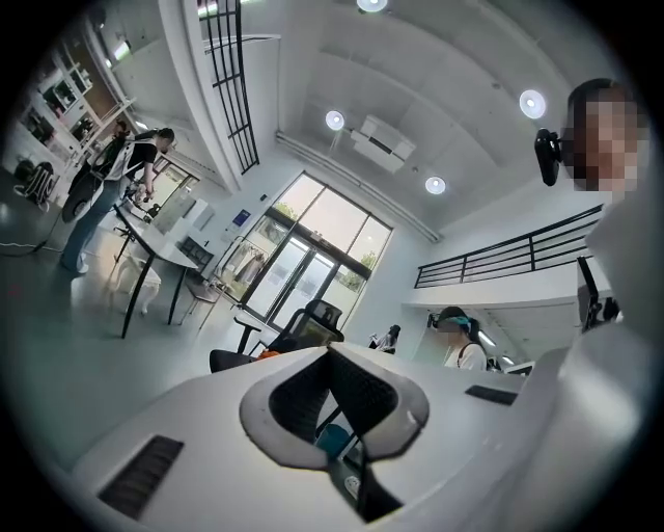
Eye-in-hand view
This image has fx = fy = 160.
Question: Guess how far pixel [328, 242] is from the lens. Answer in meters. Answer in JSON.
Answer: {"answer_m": 4.45}

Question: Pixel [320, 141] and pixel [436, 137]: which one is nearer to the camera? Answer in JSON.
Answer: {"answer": "pixel [436, 137]"}

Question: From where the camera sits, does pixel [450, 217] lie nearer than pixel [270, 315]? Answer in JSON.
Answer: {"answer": false}

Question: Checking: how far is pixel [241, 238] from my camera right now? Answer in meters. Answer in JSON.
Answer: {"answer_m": 3.74}

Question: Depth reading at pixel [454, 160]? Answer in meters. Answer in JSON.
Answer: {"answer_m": 3.10}

